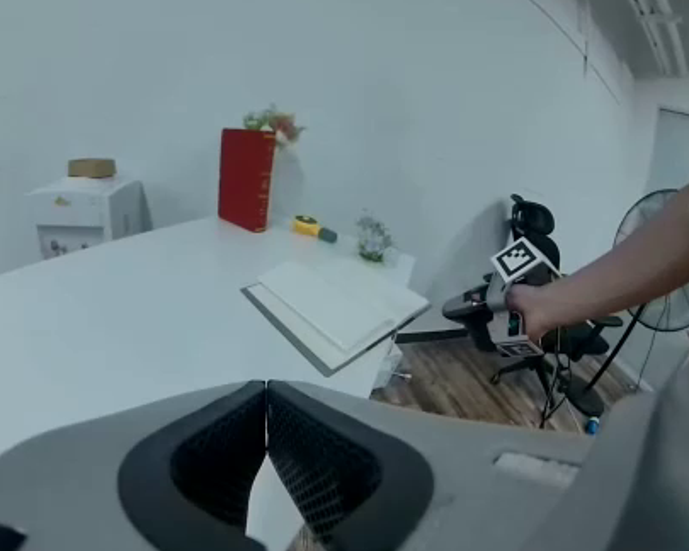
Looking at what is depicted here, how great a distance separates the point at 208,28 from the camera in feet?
1.815

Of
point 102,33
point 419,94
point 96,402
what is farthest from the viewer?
point 419,94

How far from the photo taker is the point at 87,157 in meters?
0.575

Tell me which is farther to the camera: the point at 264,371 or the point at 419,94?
the point at 419,94

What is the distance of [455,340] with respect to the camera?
1866mm

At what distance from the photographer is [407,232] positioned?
1268 millimetres

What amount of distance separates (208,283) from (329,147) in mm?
759

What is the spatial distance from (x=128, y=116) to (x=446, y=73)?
1.321m

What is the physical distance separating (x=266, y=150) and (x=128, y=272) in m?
0.435

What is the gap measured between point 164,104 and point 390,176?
0.949m

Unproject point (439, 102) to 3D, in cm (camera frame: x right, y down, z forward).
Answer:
(46.1, -73.3, 100.9)

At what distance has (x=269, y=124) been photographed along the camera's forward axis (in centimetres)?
63.0

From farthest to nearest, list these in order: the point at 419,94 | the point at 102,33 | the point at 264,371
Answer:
the point at 419,94
the point at 102,33
the point at 264,371

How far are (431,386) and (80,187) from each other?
179.3 cm

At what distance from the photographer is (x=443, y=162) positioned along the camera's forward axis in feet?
3.783

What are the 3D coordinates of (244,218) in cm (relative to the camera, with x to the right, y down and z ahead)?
(-27.7, -16.0, 66.6)

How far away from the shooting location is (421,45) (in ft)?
2.813

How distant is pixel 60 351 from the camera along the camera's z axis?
7.25 inches

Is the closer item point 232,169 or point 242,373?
point 242,373

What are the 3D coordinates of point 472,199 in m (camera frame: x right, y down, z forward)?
(0.682, -0.376, 1.320)

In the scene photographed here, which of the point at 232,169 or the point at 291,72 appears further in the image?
the point at 291,72

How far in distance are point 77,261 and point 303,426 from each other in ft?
1.854

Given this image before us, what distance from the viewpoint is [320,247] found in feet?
2.239
